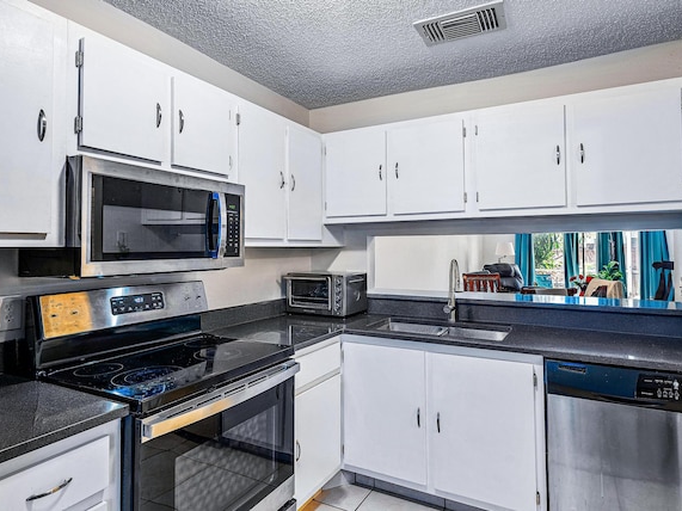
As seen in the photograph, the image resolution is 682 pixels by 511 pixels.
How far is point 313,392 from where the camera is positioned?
2.14m

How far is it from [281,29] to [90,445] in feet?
6.14

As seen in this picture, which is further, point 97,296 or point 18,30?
point 97,296

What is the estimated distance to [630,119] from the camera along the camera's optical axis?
6.48 ft

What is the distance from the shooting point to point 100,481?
120 cm

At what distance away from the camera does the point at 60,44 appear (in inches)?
56.5

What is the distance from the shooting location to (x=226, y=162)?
6.80 ft

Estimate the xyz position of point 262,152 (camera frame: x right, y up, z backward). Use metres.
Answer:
(-0.42, 0.56, -2.31)

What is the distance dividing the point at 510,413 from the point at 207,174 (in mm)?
1784

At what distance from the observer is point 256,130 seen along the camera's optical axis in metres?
2.26

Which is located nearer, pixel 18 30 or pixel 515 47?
pixel 18 30

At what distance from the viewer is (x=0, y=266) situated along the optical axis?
154 cm

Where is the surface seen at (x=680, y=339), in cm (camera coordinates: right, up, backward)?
(165, -41, -203)

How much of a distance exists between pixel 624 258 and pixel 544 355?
43.7 inches

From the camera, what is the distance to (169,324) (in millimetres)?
1992

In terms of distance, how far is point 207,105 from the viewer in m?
1.97

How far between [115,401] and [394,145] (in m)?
1.96

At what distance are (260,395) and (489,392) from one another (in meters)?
1.06

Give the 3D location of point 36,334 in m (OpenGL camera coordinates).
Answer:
(-1.06, -0.28, -1.51)

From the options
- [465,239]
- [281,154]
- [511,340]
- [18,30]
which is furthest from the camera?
[465,239]

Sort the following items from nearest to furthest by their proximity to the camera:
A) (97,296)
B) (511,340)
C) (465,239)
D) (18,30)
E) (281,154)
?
(18,30) < (97,296) < (511,340) < (281,154) < (465,239)

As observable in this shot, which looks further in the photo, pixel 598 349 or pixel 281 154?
pixel 281 154

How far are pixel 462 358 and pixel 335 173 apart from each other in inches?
55.5
